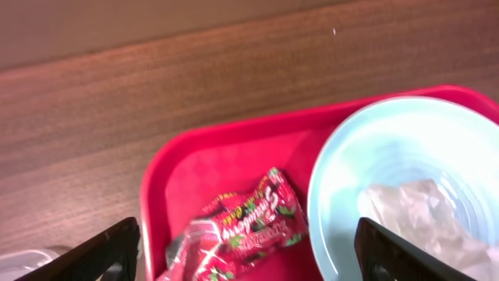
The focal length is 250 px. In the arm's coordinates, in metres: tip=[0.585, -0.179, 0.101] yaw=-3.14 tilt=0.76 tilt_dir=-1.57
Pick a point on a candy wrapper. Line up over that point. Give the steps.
Candy wrapper: at (237, 226)
Going straight down, the gripper lands at: (246, 226)
Offset right in the image ≈ -0.007 m
Offset up in the image ≈ 0.000 m
Image right, in the arm's axes = (cos(yaw), sin(yaw)) = (cos(-3.14), sin(-3.14)) = (-1.000, -0.002)
Image up, in the arm's axes = (-sin(yaw), cos(yaw)) = (0.002, -1.000)
Move = offset right × image right + offset up × image up = -0.007 × (-1.000, -0.002) + 0.000 × (0.002, -1.000) = (0.007, 0.000) m
New position = tip + move = (0.585, -0.179) + (0.007, 0.000) = (0.592, -0.179) m
Length of the move = √(0.007² + 0.000²) = 0.007 m
Lined up to begin with (within 0.02 m)? 0.007 < 0.02, so yes
